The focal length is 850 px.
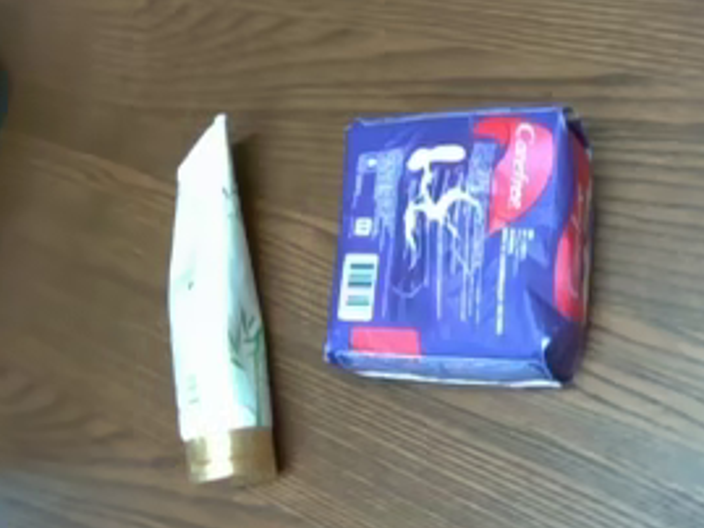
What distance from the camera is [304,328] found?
0.500m

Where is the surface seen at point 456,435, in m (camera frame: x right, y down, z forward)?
(0.055, 0.089, 0.437)

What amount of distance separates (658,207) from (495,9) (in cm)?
15.5

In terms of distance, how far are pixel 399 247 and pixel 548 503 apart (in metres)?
0.145

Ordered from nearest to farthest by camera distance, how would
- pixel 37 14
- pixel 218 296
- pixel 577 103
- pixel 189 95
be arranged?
pixel 577 103, pixel 218 296, pixel 189 95, pixel 37 14

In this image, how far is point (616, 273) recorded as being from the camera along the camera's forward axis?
0.415 metres

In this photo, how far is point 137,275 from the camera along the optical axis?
0.576m

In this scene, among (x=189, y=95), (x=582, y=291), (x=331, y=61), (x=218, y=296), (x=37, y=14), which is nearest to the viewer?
(x=582, y=291)

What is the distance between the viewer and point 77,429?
57.1cm

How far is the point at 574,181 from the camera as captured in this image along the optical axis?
0.389 metres

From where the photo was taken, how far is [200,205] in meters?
0.510

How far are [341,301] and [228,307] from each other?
8.4 cm

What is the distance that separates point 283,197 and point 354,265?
12.0cm

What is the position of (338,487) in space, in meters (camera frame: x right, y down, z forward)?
(-0.006, 0.123, 0.465)

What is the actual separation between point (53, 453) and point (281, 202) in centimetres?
23.0

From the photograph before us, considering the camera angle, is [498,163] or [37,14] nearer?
[498,163]

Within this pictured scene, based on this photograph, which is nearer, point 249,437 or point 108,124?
point 249,437

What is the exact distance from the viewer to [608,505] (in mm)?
390

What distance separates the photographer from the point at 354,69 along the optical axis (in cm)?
52.6

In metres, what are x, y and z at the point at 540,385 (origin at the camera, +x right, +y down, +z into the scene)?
(0.090, 0.058, 0.398)

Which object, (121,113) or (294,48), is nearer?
(294,48)

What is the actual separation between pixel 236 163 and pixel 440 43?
0.152m

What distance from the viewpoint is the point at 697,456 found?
376mm
